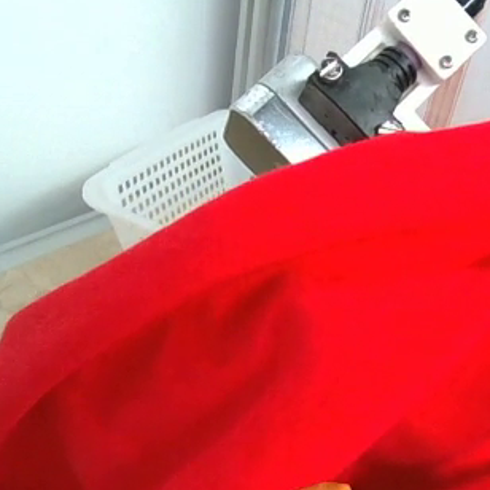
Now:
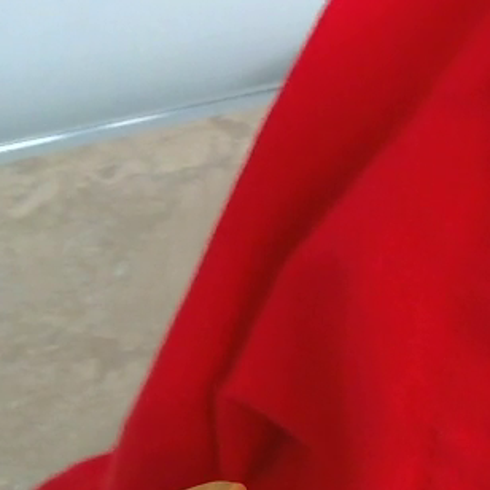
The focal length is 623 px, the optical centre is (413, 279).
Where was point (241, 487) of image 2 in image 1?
on the gripper
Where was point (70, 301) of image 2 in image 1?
out of view
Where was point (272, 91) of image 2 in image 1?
[14, 252]
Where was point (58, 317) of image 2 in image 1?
out of view
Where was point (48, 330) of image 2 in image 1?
out of view
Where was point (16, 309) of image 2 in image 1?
out of view
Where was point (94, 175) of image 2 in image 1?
out of view
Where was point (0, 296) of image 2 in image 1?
out of view
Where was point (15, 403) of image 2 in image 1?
out of view
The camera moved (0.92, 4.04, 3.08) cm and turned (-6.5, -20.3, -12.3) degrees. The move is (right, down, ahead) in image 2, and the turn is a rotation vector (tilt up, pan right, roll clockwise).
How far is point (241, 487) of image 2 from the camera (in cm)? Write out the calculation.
Same point in image 1: it moves with the camera, so can't triangulate
Depth ≈ 8.9 cm
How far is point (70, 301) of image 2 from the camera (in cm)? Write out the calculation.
Same point in image 1: out of view, so can't triangulate
Depth ≈ 43.7 cm
